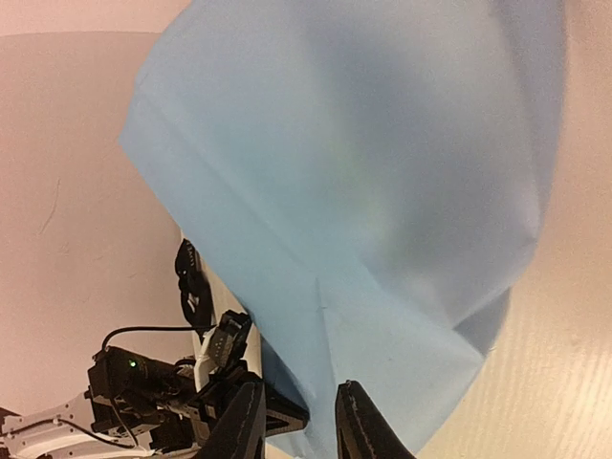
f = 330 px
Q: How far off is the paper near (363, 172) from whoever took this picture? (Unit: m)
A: 0.196 meters
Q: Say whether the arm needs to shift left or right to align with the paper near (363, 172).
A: Right
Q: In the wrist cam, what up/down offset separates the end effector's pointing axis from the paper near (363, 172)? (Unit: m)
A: Up by 0.032 meters
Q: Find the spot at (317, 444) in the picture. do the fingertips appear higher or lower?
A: Higher
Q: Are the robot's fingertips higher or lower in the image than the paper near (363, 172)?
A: Lower
